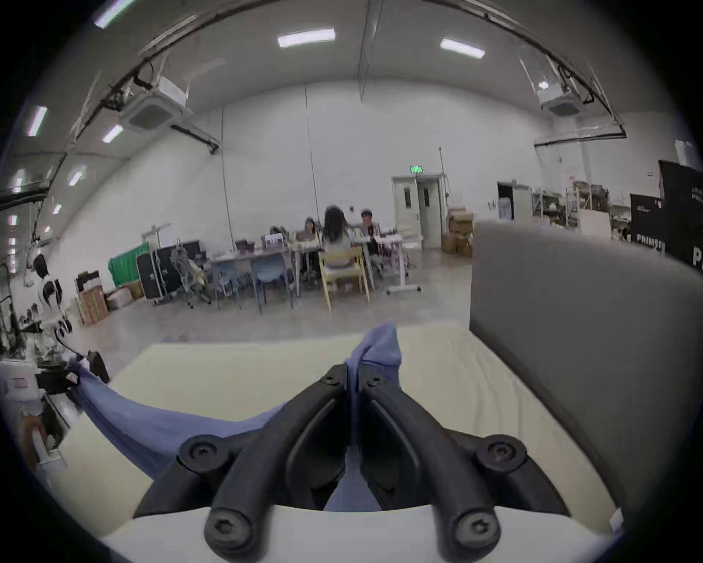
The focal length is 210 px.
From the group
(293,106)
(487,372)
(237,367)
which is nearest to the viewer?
(487,372)

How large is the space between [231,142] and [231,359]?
18.653 ft

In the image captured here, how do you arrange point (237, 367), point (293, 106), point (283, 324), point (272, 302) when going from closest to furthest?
1. point (237, 367)
2. point (283, 324)
3. point (272, 302)
4. point (293, 106)

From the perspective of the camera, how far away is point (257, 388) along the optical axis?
2.155ft

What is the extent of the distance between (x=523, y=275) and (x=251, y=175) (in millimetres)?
5471

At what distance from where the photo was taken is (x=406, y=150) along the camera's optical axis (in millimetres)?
4181

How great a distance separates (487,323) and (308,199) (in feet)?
14.90

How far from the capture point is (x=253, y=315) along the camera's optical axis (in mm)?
2541

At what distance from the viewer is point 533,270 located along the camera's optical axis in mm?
513

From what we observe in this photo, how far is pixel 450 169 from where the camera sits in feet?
14.04

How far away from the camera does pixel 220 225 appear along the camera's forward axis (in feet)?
15.18

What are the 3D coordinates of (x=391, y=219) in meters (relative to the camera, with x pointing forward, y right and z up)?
(4.668, 0.929, 1.451)

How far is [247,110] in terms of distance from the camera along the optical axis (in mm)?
3787

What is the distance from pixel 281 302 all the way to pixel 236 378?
229.0cm

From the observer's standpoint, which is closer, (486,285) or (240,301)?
(486,285)

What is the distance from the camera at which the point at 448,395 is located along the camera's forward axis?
0.53m

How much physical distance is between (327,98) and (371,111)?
1.13 metres

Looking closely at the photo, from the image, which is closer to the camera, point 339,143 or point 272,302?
point 272,302

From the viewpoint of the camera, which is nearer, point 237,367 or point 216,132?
point 237,367

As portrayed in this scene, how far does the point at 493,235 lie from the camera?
0.74 m

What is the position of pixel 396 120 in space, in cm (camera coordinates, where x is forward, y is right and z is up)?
(395.7, 108.0, 387.4)

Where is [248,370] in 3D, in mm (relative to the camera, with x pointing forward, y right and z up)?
(754, -428, -369)

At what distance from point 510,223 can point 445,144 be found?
501.0 cm
